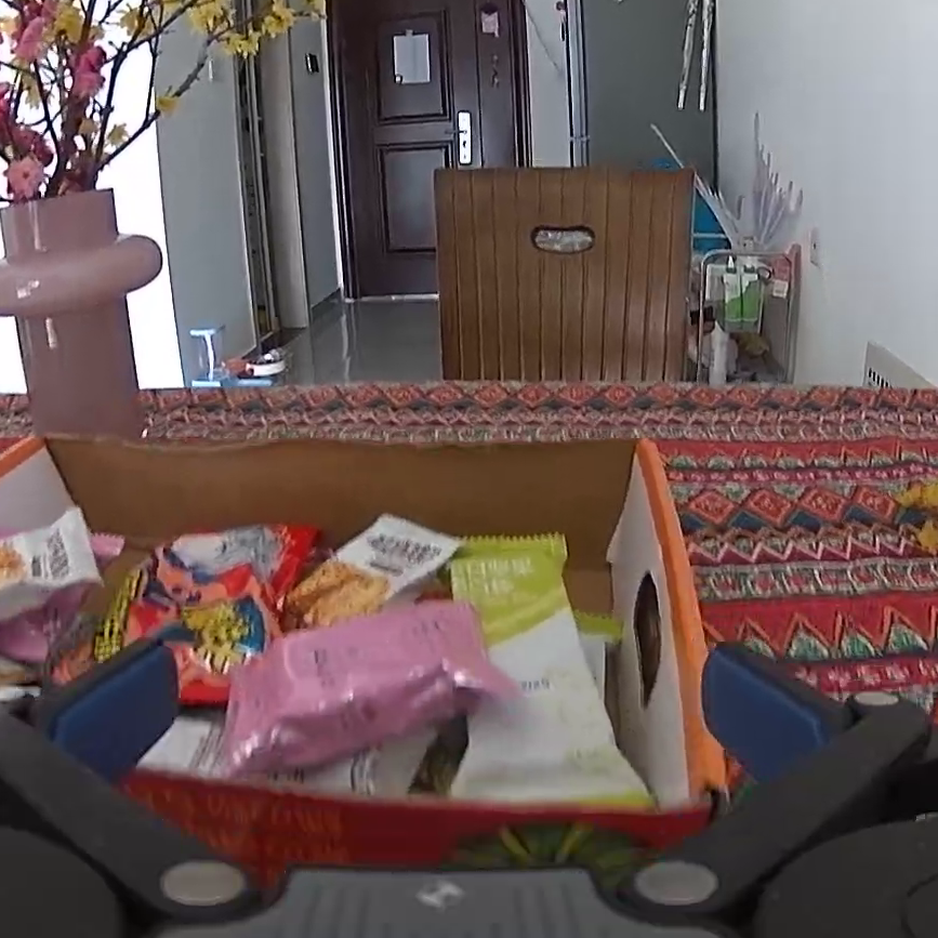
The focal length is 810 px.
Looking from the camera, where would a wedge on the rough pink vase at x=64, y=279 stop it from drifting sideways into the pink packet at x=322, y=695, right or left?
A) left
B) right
B
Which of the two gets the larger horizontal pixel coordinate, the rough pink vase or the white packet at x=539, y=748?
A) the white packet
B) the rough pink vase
A
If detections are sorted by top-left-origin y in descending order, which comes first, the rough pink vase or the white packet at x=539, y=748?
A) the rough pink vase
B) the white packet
B
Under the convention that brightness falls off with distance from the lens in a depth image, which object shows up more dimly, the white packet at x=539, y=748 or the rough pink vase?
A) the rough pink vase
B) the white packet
A
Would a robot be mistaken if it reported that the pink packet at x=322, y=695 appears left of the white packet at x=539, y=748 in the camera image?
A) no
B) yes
A
